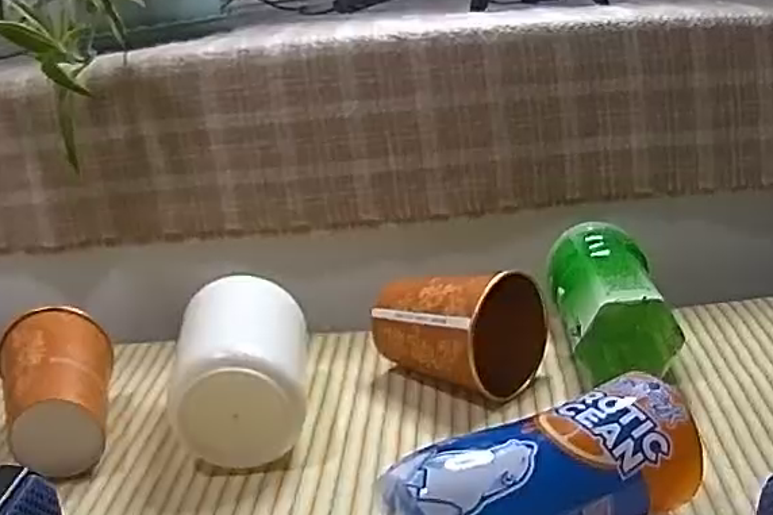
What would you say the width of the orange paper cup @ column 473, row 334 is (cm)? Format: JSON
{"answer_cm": 5.9}
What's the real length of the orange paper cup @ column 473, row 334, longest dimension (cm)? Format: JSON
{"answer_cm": 9.9}
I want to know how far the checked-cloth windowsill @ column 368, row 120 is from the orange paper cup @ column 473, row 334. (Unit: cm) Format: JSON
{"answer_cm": 18.6}
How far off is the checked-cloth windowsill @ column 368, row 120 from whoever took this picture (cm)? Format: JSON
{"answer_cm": 54.7}
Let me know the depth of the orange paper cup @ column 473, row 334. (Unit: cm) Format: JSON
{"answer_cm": 42.3}
